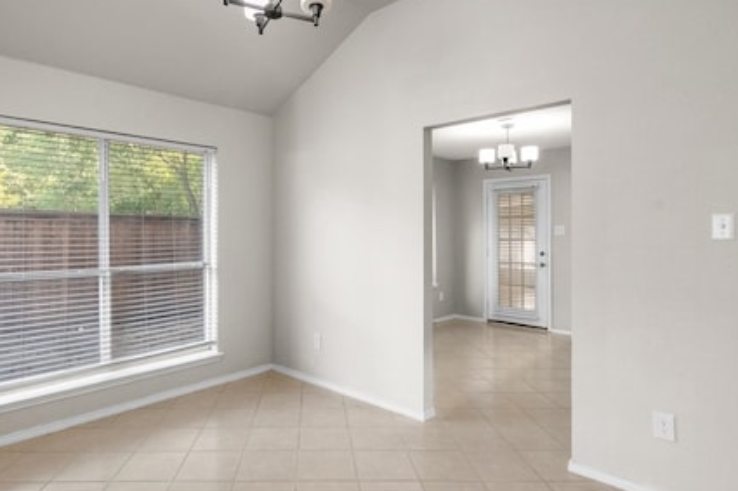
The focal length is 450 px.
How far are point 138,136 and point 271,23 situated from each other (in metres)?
1.30

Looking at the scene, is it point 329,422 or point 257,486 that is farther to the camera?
point 329,422

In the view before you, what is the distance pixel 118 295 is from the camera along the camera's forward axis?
125 inches

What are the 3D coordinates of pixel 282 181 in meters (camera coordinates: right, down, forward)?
(-0.85, -0.61, 4.15)

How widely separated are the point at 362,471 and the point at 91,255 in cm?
233

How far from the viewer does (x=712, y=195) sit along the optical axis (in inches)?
89.8

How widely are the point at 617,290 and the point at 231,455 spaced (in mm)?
2337

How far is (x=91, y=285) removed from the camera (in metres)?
3.02

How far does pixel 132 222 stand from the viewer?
3.26 m

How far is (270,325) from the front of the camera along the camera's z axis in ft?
14.0

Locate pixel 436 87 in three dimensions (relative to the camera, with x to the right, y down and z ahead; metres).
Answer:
(0.43, -1.07, 3.11)

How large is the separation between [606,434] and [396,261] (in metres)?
1.59

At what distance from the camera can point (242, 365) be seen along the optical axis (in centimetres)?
404

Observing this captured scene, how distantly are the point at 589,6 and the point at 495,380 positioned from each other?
303cm

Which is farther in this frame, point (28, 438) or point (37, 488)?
point (28, 438)

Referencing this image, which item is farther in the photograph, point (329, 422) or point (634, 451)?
point (329, 422)

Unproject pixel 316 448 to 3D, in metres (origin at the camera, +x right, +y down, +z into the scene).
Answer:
(-0.34, 1.26, 2.77)

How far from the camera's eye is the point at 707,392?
2.31m

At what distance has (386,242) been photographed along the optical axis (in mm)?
3419

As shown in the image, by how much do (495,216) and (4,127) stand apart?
6067 millimetres

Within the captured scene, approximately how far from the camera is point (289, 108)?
13.3ft
